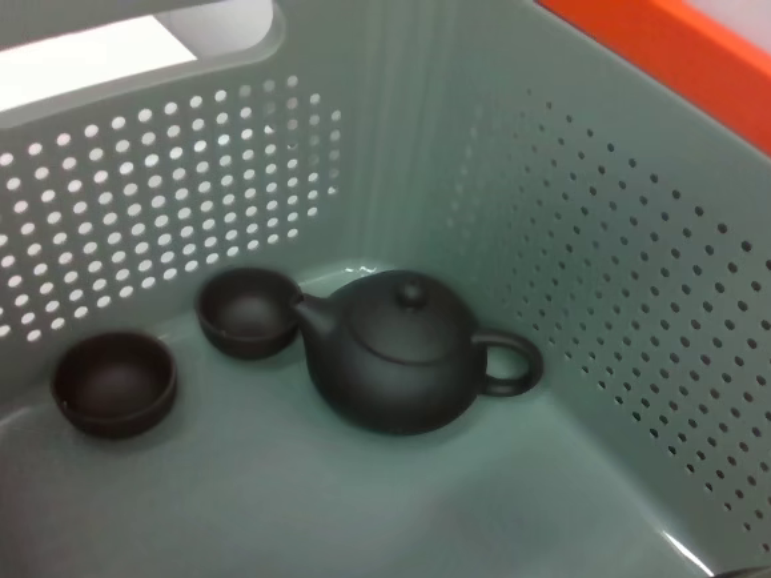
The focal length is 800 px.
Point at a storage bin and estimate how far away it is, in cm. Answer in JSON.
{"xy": [466, 143], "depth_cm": 35.4}
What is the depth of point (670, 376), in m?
0.330
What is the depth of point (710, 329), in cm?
30.5
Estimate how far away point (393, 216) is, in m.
0.400
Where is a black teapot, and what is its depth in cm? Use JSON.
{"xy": [394, 345], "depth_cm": 34.7}
